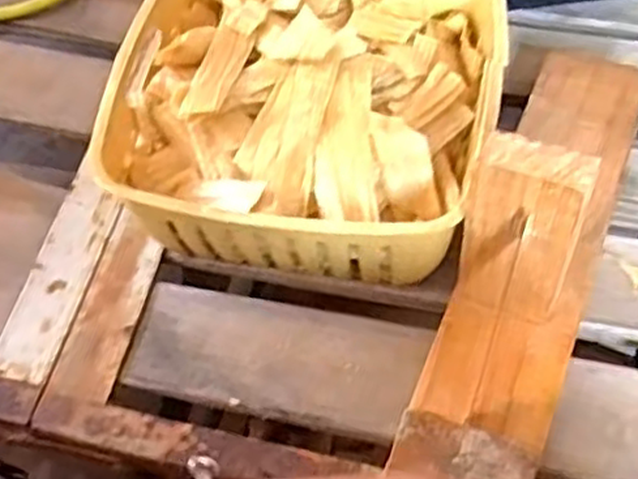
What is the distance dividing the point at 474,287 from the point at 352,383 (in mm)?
75

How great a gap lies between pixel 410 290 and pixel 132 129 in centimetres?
16.4

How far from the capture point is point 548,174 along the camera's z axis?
29.0cm

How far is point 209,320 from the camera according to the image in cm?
40.7

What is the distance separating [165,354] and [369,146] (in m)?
0.147

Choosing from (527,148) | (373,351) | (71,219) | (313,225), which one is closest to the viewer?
(527,148)

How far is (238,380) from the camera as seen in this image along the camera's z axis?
0.385 metres

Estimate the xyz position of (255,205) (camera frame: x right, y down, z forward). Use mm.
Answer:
(-29, -15, 356)

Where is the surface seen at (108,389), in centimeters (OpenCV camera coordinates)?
(-10.4, 7.5, 38.5)

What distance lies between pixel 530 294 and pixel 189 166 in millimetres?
172

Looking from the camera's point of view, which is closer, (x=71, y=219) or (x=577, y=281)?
(x=577, y=281)

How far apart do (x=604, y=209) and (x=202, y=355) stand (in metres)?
0.214

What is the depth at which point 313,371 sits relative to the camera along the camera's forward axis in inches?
15.27

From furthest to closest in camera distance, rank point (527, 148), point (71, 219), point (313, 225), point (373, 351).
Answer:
point (71, 219)
point (373, 351)
point (313, 225)
point (527, 148)

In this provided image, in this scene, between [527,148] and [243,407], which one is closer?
[527,148]

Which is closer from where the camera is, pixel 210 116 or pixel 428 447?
pixel 428 447

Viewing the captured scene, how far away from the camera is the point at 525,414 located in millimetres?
346

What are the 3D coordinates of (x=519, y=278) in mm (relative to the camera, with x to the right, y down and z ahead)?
(87, 17, 344)

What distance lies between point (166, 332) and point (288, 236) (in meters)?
0.095

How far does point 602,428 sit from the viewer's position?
36.7cm

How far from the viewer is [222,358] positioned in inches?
15.53

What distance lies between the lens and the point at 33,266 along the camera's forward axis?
1.386 ft

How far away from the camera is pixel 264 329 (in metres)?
0.402
